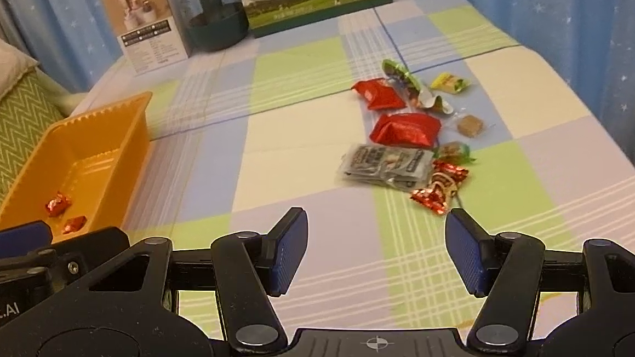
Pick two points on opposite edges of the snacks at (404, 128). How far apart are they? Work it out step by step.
Physical size ~ 6.7 cm
Edge pixels: (374, 126), (439, 132)
Size in pixels = sqrt((439 - 374)**2 + (132 - 126)**2) = 65 px
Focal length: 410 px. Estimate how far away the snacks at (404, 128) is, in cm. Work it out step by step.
Depth = focal length * physical size / size in pixels = 410 * 6.7 / 65 = 42.3 cm
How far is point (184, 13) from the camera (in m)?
0.686
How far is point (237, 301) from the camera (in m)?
0.066
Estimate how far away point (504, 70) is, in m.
0.499
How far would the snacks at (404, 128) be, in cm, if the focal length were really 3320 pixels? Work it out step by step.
Depth = focal length * physical size / size in pixels = 3320 * 6.7 / 65 = 342.2 cm
